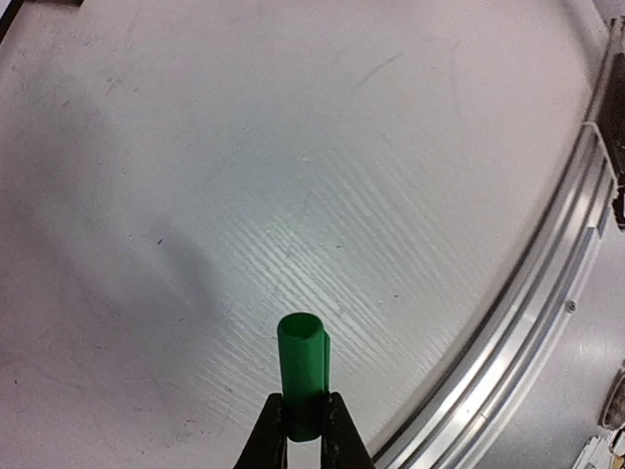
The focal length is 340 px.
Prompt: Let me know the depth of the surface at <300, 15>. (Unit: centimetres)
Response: 15.4 centimetres.

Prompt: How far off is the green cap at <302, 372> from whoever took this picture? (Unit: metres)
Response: 0.078 metres or so.

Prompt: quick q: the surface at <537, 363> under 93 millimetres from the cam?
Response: No

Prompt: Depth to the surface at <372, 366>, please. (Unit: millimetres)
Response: That's 181 millimetres.

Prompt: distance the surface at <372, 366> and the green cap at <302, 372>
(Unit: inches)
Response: It's about 4.6 inches.

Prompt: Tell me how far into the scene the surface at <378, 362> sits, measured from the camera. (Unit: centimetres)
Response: The camera is 18.2 centimetres from the surface at <378, 362>.

